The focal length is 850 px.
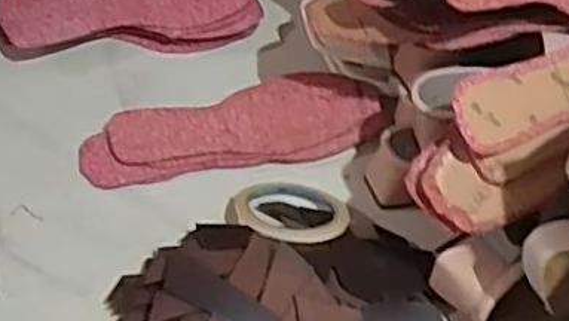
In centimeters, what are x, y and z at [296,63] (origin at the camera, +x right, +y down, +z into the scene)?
(1.3, -10.4, 90.8)

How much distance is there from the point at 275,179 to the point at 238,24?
0.189 meters

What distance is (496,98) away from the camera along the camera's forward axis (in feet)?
2.107

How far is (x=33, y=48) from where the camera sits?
0.842m

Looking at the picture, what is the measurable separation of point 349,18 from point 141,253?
0.918ft

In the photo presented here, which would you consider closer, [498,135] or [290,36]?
[498,135]

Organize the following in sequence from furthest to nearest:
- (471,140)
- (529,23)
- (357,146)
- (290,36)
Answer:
(290,36)
(357,146)
(529,23)
(471,140)

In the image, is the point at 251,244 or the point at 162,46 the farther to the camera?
the point at 162,46

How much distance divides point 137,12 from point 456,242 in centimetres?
39.8

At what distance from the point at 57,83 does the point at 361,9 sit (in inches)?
12.29

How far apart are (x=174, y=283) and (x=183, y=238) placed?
0.072 metres

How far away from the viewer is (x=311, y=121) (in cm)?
82.3

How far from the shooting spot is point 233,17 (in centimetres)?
87.6

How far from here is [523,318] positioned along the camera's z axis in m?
0.664

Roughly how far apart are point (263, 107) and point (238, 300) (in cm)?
23.4

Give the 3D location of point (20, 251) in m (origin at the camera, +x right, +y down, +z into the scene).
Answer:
(-0.222, 0.077, 0.706)

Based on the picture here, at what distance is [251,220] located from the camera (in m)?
0.738

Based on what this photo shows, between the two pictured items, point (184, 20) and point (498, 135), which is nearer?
point (498, 135)

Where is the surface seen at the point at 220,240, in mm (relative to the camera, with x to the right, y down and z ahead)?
(-54, 68, 721)

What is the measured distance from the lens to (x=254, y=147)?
0.798 meters

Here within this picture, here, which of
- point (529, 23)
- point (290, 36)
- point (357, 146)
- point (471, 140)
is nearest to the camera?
point (471, 140)

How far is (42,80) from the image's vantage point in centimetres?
84.5

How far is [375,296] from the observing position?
2.266 feet
